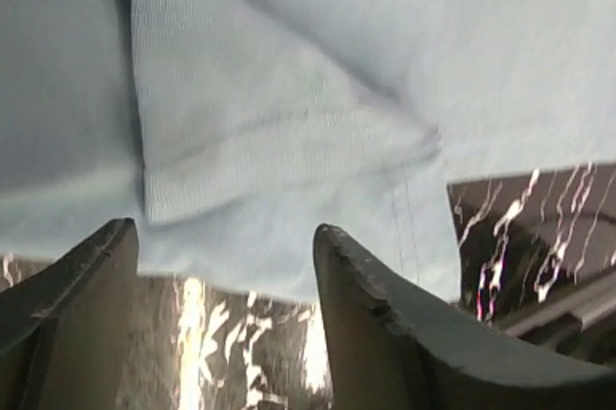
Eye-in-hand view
Along the tool's pointing axis, how far past the tip is the grey-blue cloth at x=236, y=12? Answer: 5.1 cm
